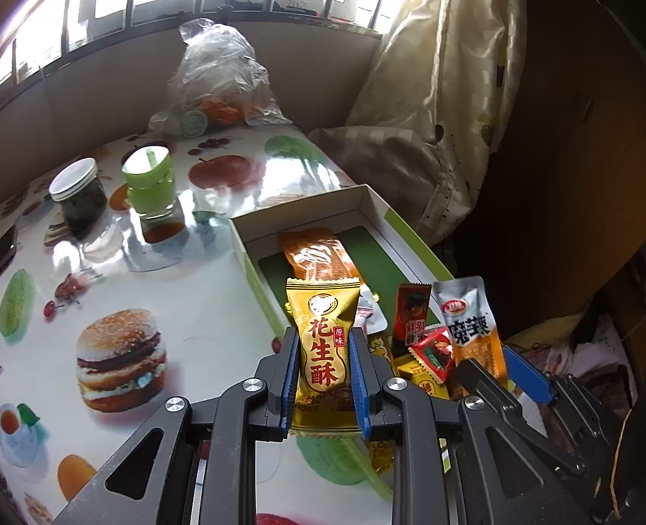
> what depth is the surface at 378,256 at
24.9 centimeters.
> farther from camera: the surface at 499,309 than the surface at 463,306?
Yep.
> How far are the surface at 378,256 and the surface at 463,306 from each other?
10.4 centimeters.
